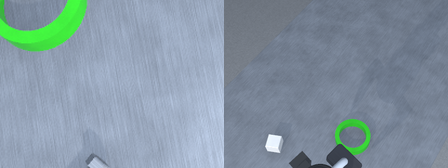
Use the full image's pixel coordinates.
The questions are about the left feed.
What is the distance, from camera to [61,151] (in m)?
0.284

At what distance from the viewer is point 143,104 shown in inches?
11.23

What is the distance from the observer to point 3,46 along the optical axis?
31.2cm

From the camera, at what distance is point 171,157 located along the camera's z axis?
27.3cm
